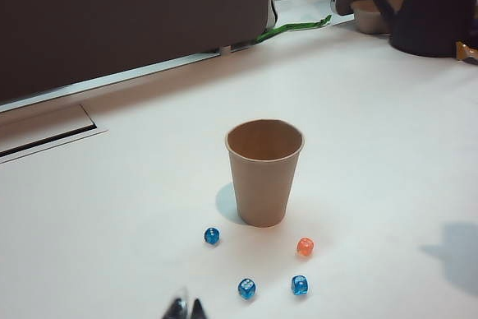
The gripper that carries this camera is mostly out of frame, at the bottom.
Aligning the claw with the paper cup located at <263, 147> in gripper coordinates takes 5.0 cm to the right and 9.6 cm down.
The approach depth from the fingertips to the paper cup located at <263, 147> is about 28.9 cm.
